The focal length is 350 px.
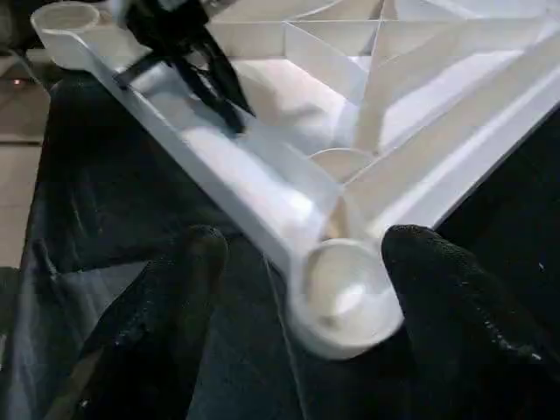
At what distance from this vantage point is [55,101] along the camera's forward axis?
0.277 metres

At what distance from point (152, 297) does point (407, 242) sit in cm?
6.4

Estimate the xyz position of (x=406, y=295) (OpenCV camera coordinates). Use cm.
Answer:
(3.3, 2.1, 9.1)

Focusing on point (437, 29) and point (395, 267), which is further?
point (437, 29)

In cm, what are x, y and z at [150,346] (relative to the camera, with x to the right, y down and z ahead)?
(-2.3, 2.3, 6.1)

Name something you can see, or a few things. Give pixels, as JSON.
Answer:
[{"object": "round corner socket", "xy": [346, 298]}]

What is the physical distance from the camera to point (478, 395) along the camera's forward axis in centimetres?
6.3

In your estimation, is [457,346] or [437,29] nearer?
[457,346]

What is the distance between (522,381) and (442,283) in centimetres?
2.3

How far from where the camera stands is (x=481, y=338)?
6.4cm

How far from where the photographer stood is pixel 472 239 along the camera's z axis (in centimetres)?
23.6

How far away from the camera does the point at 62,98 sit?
0.916ft

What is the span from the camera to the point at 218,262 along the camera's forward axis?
0.299 feet

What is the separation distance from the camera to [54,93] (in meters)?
0.284

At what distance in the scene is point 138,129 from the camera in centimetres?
26.5

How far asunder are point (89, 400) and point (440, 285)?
0.069 meters

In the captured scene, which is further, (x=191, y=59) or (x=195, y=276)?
(x=191, y=59)
